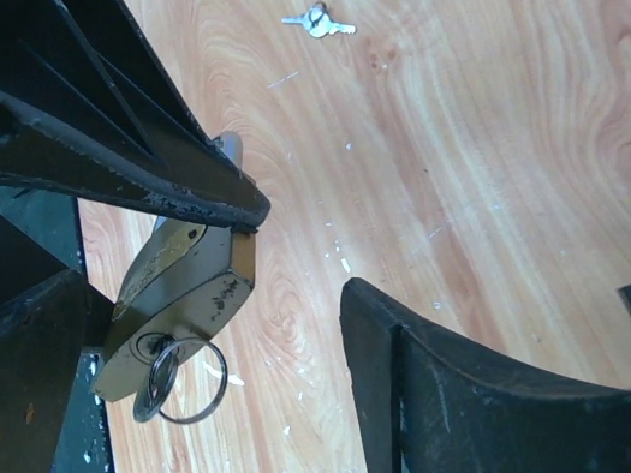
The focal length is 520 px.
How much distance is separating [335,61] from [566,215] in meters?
0.158

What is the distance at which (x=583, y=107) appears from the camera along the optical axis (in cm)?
26.1

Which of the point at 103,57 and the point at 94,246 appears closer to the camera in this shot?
the point at 103,57

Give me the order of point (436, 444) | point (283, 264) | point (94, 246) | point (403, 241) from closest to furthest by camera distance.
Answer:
point (436, 444)
point (403, 241)
point (283, 264)
point (94, 246)

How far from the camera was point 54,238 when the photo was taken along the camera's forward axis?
0.424m

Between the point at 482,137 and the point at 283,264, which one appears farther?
the point at 283,264

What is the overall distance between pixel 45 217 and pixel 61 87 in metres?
0.373

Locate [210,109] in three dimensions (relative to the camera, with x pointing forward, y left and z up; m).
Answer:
(0.366, 0.076, 0.092)

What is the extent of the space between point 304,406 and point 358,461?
0.132ft

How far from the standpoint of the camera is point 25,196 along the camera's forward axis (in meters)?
0.449

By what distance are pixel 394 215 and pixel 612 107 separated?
0.109 metres

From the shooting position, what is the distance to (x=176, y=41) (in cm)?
39.5

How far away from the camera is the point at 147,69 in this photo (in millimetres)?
132

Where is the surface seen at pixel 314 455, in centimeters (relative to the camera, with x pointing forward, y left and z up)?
(29.0, 0.2, -12.1)

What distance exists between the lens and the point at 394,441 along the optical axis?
102mm

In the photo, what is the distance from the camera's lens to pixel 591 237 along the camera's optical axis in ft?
0.822

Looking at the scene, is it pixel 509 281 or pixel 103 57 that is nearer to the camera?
pixel 103 57

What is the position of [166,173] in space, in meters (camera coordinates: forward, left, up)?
(0.118, 0.035, 0.015)

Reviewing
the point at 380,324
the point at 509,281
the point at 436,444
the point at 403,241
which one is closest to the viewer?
the point at 436,444

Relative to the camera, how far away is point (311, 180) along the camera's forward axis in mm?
319

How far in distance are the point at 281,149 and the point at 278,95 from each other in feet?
0.127

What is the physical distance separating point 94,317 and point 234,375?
174mm

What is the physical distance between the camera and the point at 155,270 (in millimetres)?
149
